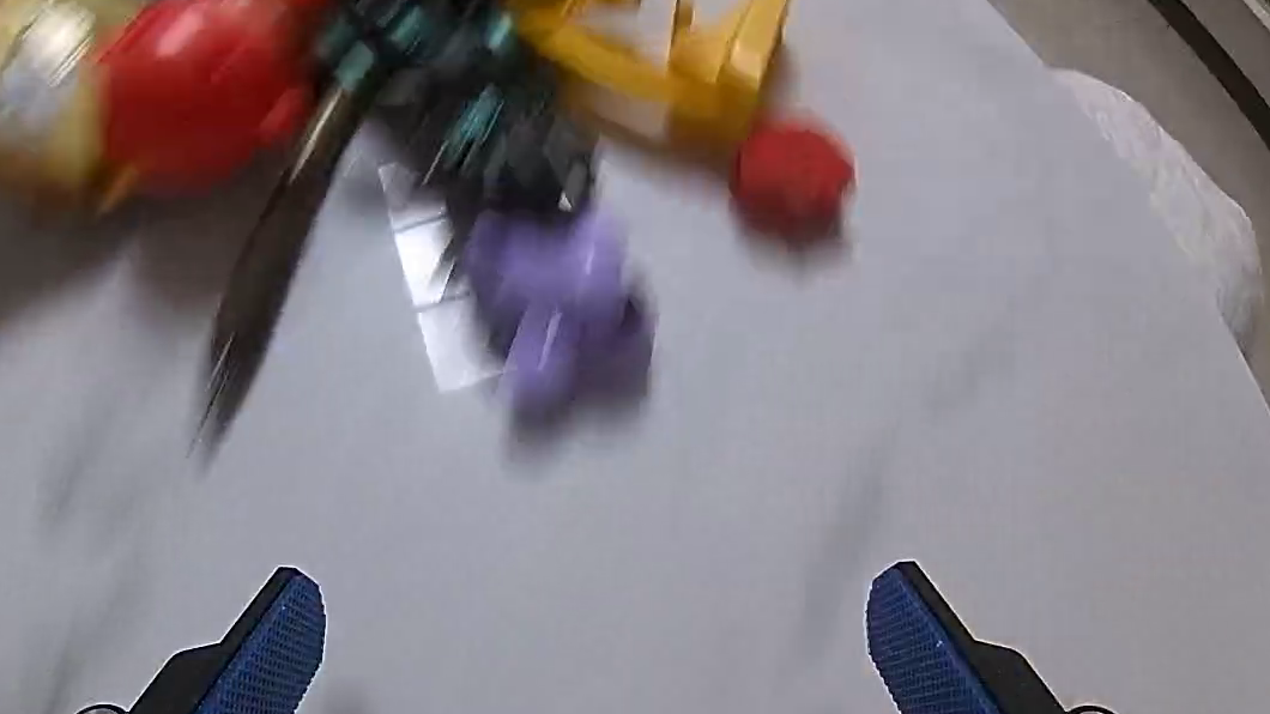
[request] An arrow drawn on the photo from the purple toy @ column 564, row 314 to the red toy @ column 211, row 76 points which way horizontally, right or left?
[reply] left
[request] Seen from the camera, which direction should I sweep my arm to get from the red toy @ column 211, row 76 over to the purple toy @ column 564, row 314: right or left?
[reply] right
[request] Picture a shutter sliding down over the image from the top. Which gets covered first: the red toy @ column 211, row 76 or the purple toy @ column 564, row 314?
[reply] the red toy
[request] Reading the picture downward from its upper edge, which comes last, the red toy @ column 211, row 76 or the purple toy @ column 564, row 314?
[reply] the purple toy
